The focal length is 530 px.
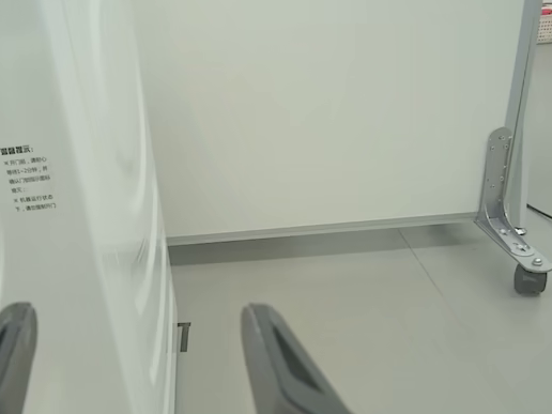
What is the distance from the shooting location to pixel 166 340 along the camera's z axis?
2.024 ft

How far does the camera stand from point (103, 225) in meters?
0.33

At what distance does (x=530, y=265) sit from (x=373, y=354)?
0.891 ft

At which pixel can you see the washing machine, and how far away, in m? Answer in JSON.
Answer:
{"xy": [77, 48], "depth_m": 0.313}

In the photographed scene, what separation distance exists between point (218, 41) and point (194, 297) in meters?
0.41

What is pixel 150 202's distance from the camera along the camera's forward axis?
1.932 feet

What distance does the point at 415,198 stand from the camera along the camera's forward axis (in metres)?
0.98

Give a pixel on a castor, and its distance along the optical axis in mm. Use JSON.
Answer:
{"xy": [524, 277], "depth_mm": 882}

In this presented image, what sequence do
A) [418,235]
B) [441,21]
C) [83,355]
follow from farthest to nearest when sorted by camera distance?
[418,235] > [441,21] > [83,355]

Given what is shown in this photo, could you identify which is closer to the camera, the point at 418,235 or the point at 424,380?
the point at 424,380

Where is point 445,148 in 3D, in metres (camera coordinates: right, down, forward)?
(0.255, -0.088, 0.953)

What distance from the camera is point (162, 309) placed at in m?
0.62

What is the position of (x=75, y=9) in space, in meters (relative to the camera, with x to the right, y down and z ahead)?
(-0.120, -0.123, 0.317)

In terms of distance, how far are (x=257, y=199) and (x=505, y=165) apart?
0.39 metres

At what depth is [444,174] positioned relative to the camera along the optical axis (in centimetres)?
97.3

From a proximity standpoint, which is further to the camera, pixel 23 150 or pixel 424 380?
pixel 424 380

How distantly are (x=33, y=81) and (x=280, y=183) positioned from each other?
26.87 inches

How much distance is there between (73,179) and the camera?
0.970 feet

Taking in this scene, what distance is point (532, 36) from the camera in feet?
2.96
